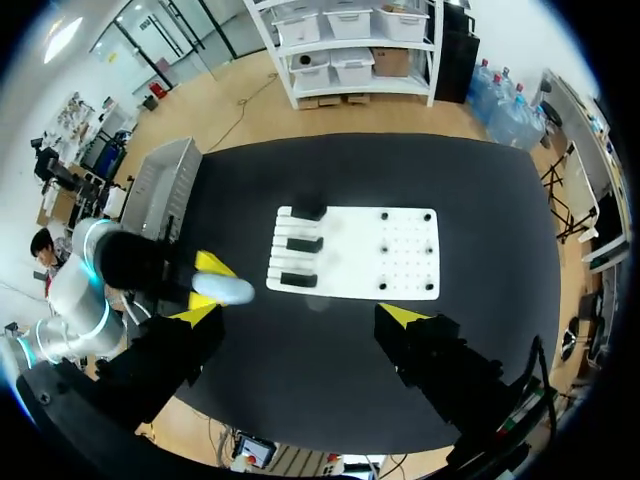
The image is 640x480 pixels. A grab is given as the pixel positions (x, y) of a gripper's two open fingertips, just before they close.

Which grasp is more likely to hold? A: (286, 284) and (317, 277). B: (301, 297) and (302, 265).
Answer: B

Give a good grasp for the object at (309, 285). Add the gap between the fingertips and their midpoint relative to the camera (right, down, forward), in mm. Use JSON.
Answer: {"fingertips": [[301, 293], [304, 269]], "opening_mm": 41, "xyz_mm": [-8, 80, 346]}

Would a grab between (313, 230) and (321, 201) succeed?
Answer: Yes

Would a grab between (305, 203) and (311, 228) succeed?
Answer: Yes

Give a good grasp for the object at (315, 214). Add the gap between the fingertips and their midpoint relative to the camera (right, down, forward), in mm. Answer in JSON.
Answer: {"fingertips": [[309, 227], [312, 204]], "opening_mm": 44, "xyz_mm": [6, -31, 374]}

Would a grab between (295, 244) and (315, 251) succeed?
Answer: No

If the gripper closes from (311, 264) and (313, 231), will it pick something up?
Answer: Yes

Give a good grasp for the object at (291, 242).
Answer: [[306, 259], [308, 235]]

